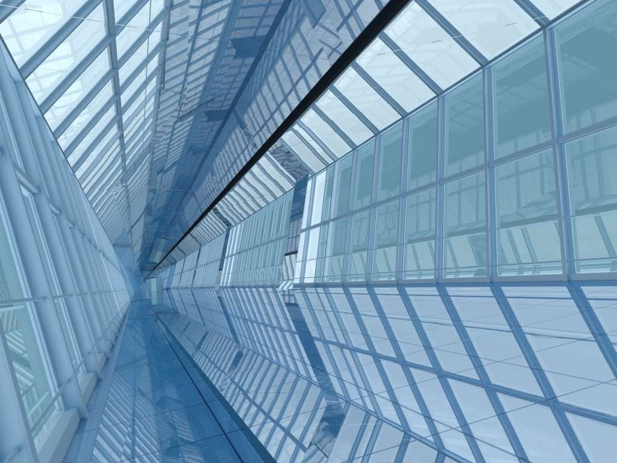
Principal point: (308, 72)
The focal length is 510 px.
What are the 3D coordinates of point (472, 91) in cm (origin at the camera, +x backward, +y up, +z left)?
(-4544, -174, -1457)

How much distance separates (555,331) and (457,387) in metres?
1.71

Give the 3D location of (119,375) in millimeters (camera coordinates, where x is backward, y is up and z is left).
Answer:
(-5869, -3482, 2180)

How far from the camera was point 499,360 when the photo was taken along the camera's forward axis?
3770 millimetres

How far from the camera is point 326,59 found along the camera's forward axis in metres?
7.47

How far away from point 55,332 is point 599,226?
156 feet

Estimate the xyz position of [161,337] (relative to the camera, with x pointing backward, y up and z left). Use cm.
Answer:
(-925, -481, 266)

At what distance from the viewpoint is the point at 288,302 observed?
12970mm

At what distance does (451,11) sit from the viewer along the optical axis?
22.9ft

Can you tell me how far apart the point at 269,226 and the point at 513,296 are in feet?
150

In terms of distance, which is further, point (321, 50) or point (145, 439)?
point (321, 50)

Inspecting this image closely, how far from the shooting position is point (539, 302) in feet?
20.7

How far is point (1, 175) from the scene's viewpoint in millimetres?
4501

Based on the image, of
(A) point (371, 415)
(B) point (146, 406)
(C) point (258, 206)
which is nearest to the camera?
(A) point (371, 415)

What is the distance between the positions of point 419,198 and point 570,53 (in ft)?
76.5

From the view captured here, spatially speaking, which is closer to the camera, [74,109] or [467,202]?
[74,109]

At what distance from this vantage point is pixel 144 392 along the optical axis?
4662 mm

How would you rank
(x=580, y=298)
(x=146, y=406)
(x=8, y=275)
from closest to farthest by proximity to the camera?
(x=146, y=406) < (x=580, y=298) < (x=8, y=275)

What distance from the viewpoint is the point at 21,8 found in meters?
6.42

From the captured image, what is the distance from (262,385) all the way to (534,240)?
4159 centimetres

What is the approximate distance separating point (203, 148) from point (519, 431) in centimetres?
1054

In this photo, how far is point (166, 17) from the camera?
6506 millimetres

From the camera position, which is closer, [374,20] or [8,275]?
[374,20]
